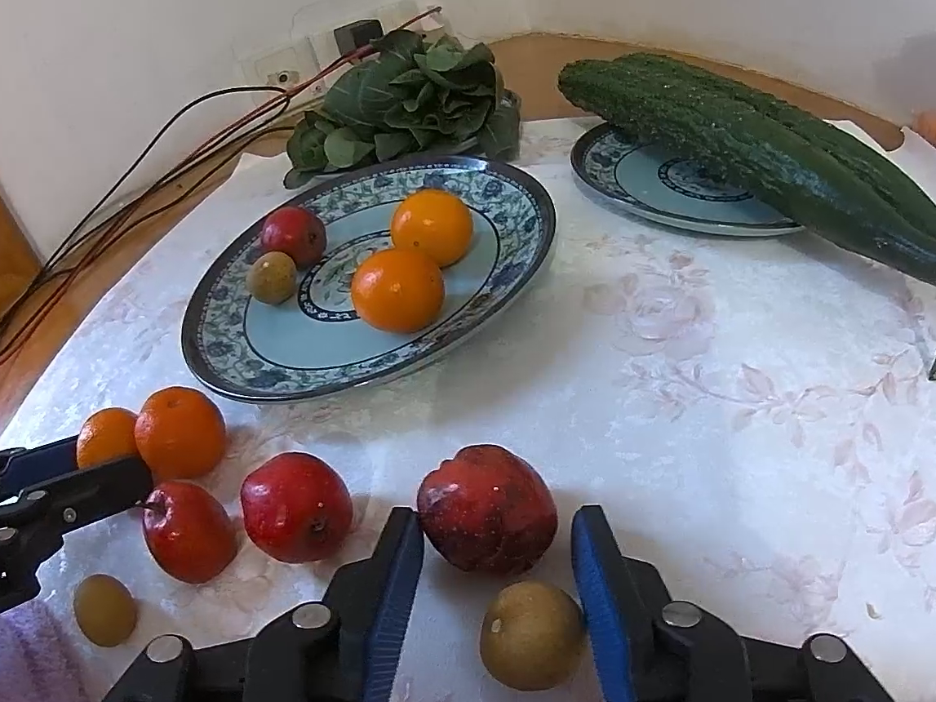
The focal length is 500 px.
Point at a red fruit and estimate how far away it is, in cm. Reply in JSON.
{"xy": [487, 512], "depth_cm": 11.0}
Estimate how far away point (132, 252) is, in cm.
34.5
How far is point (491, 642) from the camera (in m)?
0.097
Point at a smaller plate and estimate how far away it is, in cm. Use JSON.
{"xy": [650, 184], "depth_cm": 23.5}
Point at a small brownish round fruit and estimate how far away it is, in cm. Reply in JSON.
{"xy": [532, 633], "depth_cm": 9.5}
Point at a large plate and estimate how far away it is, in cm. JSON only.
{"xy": [305, 346], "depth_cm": 19.3}
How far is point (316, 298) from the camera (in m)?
0.215
